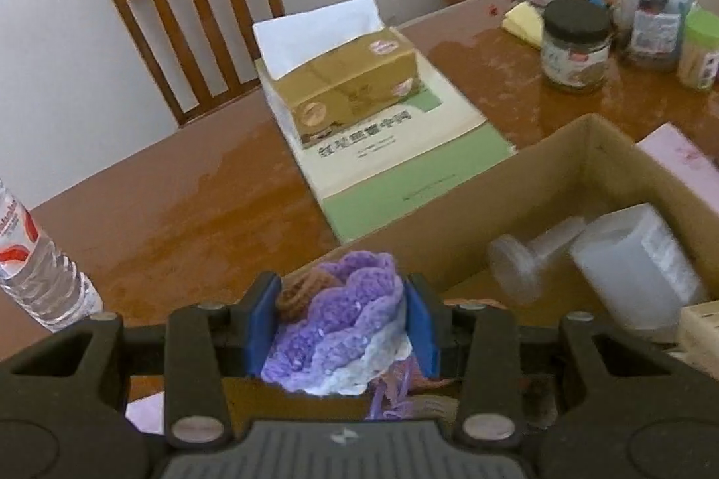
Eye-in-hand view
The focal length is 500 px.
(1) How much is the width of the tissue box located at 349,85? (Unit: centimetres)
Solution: approx. 7.2 centimetres
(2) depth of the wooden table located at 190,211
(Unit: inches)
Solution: approx. 18.5 inches
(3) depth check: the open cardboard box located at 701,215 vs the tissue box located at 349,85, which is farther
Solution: the tissue box
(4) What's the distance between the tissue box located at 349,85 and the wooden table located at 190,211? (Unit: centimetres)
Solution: approx. 19.8 centimetres
